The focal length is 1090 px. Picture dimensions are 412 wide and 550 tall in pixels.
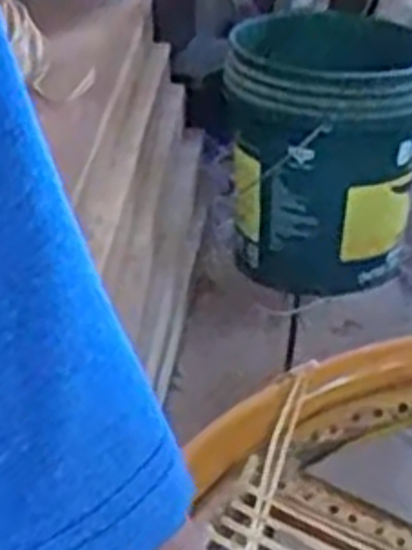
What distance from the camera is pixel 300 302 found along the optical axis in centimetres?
154.7

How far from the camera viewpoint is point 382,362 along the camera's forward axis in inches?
23.34

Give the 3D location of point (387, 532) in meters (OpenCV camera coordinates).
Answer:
(0.094, 0.133, 0.550)

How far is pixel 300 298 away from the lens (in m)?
1.546

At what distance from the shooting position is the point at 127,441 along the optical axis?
0.267 metres

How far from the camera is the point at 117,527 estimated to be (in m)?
0.270

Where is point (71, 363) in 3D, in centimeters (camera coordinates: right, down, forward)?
(-3.2, 2.1, 25.8)

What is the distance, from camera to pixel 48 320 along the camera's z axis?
0.255 m

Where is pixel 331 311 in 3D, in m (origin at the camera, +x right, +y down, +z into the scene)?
(0.177, 0.052, 1.529)

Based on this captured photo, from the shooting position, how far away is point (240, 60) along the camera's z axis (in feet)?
4.910

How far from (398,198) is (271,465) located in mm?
1009

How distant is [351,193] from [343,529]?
959mm

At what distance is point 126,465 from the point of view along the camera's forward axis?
0.267 metres

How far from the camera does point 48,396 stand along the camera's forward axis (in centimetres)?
25.7
